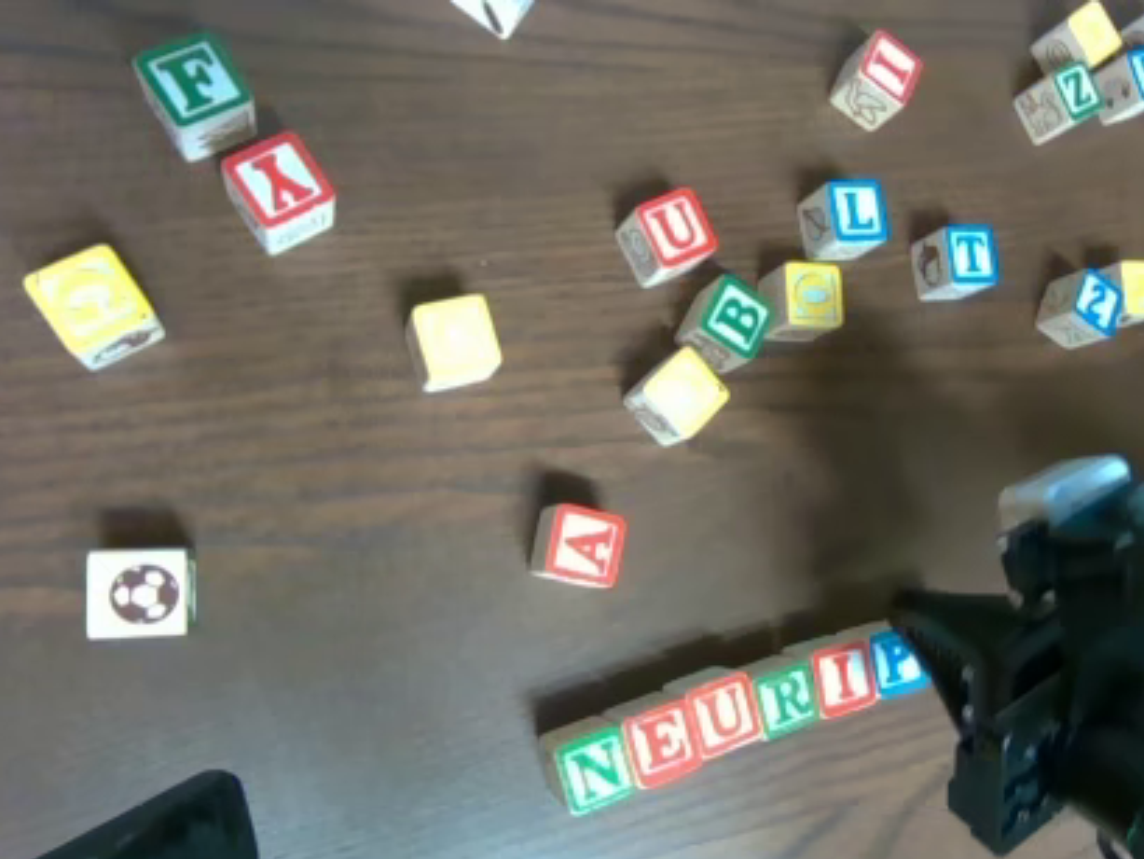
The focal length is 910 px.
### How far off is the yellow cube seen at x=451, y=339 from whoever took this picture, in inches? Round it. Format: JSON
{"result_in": 14}

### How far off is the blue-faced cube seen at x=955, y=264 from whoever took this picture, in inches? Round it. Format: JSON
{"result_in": 18}

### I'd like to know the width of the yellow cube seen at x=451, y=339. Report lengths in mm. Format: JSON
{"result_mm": 32}

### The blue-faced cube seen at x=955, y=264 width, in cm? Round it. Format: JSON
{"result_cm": 4}

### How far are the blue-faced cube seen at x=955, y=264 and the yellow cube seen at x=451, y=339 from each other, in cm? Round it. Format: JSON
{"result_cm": 26}

